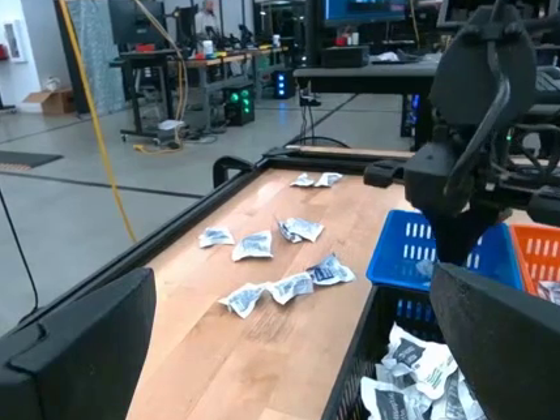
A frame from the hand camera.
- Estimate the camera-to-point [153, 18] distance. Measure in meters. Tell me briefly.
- That's 3.76 m.
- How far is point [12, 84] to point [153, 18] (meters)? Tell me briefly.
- About 1.92 m apart.
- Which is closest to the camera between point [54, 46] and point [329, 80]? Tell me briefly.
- Point [329, 80].
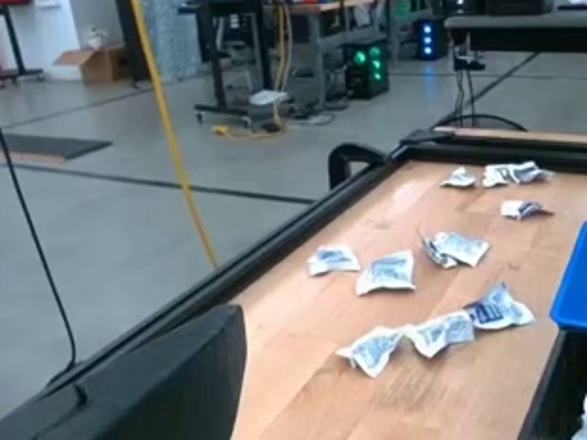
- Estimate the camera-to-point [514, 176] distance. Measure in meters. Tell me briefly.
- That's 0.71 m.
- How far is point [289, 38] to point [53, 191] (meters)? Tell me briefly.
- About 1.70 m apart.
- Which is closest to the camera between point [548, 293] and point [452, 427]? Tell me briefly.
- Point [452, 427].
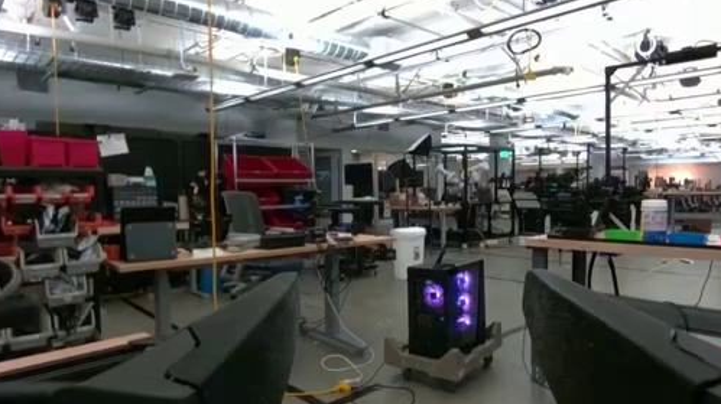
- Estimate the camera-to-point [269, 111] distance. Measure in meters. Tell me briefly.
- That's 5.00 m.
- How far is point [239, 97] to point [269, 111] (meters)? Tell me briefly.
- About 0.34 m apart.
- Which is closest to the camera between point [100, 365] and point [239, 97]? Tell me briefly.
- Point [100, 365].
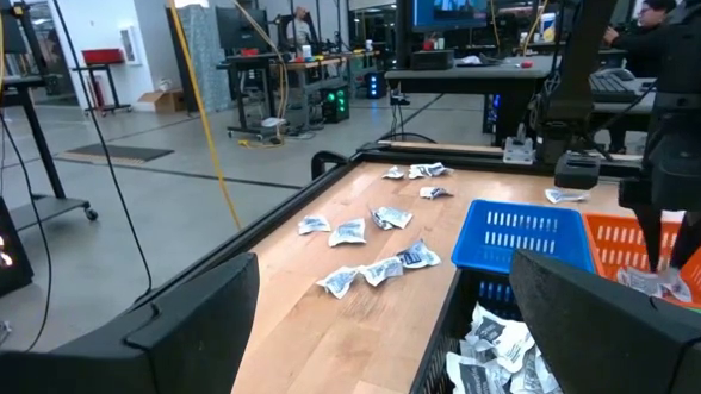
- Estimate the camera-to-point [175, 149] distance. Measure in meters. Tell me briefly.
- That's 3.81 m.
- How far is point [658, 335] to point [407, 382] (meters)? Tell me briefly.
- About 0.26 m apart.
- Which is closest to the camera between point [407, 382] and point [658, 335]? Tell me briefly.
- Point [658, 335].
